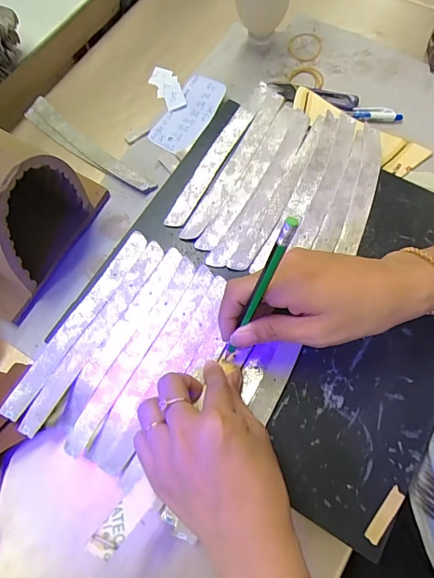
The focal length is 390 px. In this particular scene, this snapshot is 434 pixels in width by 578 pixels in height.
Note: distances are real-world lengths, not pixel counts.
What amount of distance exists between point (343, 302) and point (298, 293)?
2.9 cm

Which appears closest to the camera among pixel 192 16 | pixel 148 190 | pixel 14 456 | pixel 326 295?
pixel 326 295

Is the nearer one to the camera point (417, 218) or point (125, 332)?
point (125, 332)

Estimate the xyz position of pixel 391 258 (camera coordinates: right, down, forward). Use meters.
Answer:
(0.124, -0.022, 0.274)

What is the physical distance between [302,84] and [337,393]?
366mm

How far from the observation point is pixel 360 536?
27.6cm

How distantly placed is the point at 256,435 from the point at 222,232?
18.1 centimetres

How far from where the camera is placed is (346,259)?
26.6 centimetres

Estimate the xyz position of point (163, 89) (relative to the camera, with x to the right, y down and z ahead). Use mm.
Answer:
(-64, -241, 466)

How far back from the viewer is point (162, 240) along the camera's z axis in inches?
13.92

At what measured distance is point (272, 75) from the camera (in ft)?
1.540

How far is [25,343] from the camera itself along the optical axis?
37.2 cm

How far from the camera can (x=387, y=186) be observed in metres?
0.366

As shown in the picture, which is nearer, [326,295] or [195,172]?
[326,295]

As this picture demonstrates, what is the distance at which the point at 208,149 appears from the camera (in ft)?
1.243

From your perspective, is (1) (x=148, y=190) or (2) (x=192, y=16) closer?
(1) (x=148, y=190)

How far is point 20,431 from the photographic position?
31.9 centimetres

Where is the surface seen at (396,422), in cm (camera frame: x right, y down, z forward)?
(14.0, 10.4, 30.0)

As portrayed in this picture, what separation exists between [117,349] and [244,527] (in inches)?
6.53

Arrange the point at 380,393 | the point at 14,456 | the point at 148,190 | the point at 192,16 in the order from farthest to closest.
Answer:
the point at 192,16
the point at 148,190
the point at 14,456
the point at 380,393

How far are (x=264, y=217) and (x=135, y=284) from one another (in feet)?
0.431

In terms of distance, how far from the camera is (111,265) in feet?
1.132

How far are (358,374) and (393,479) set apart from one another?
79 millimetres
